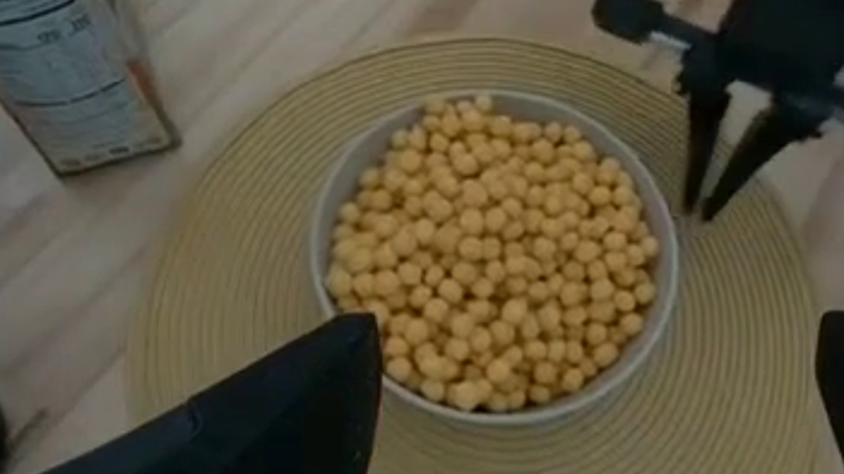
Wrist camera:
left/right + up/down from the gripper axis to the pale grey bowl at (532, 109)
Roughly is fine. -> left: 2cm, down: 3cm
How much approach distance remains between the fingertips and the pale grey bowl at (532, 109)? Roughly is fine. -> 30cm
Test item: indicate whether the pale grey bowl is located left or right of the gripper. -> left
